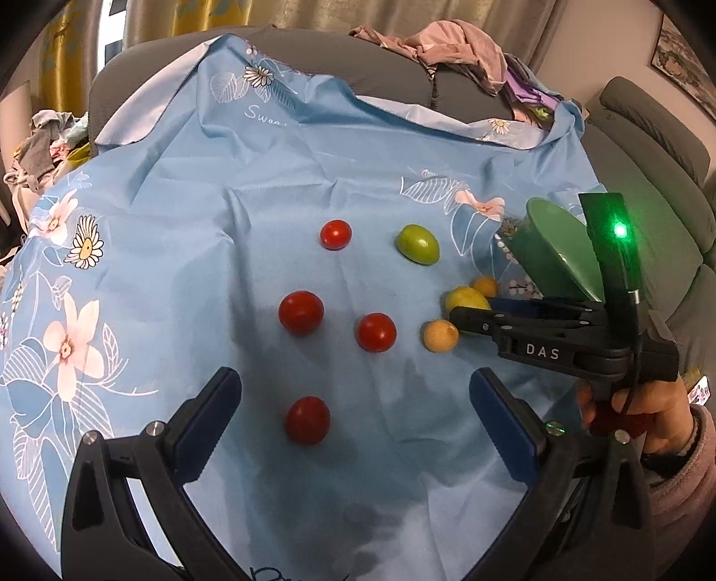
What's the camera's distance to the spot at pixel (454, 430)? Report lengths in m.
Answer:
0.165m.
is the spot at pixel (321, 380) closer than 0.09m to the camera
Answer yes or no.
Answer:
No.
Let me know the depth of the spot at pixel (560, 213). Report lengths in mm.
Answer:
313mm.
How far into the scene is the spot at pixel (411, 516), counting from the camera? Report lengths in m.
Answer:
0.109m.
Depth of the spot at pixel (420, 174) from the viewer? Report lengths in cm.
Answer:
38.9cm.
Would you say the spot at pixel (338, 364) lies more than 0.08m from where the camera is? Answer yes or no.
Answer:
Yes.
